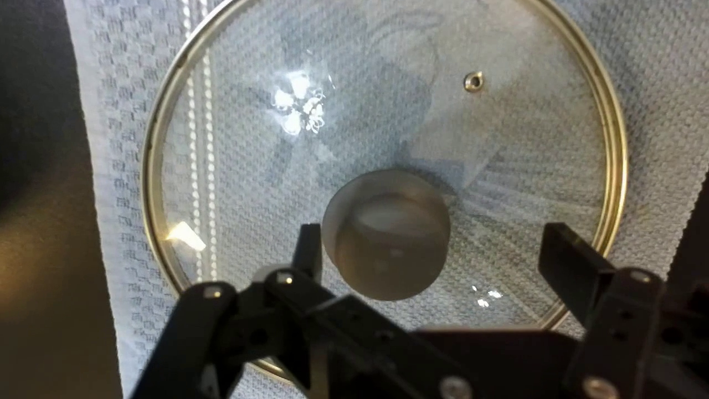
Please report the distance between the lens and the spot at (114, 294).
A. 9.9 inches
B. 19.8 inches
A. 9.9 inches
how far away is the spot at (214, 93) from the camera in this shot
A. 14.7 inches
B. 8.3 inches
B. 8.3 inches
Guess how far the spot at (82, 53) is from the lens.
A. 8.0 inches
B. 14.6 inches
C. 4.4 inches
A. 8.0 inches
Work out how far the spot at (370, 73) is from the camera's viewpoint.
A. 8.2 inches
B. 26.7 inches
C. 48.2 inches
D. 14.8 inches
A. 8.2 inches
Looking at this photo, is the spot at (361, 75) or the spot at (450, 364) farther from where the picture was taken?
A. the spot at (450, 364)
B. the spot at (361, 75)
B. the spot at (361, 75)
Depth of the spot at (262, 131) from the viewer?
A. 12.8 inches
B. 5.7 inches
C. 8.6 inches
C. 8.6 inches
